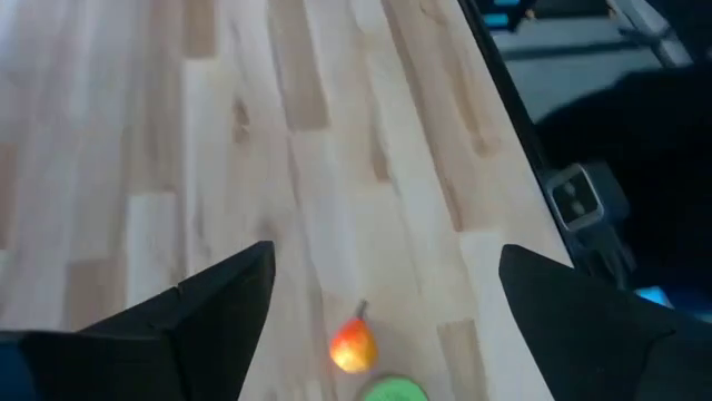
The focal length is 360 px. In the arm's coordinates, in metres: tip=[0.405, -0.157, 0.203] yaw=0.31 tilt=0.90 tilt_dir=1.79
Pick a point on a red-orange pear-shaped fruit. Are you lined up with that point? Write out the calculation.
Red-orange pear-shaped fruit: at (353, 345)
Spot straight below the gripper: (350, 352)
Gap right in the image ≈ 0.001 m
Gap up in the image ≈ 0.004 m
Image right, in the arm's axes = (cos(yaw), sin(yaw)) = (cos(0.31), sin(0.31)) = (0.952, 0.305)
Image up, in the arm's axes = (-sin(yaw), cos(yaw)) = (-0.305, 0.952)
Move = gap right · image right + gap up · image up = 0.001 · (0.952, 0.305) + 0.004 · (-0.305, 0.952) = (0.000, 0.004) m
Goal = tip + move = (0.405, -0.157) + (0.000, 0.004) = (0.405, -0.153) m
Length of the move = √(0.000² + 0.004²) = 0.004 m
Lined up (within 0.02 m)? 0.004 < 0.02, so yes
